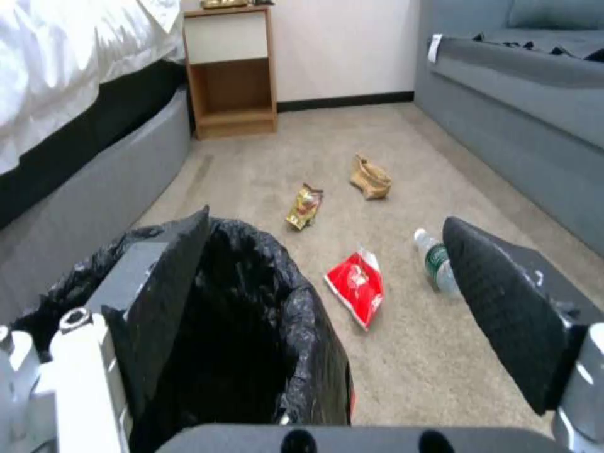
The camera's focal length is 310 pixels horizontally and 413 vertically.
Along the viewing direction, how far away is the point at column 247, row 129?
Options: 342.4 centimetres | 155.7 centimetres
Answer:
155.7 centimetres
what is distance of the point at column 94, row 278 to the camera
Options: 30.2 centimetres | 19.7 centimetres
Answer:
30.2 centimetres
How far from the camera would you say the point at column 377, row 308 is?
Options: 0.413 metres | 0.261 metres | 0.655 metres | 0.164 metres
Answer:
0.655 metres
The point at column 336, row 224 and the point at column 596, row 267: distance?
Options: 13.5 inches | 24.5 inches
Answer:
24.5 inches
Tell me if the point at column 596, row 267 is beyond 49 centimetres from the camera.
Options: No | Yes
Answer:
Yes
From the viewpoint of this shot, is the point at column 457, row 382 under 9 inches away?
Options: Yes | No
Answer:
No
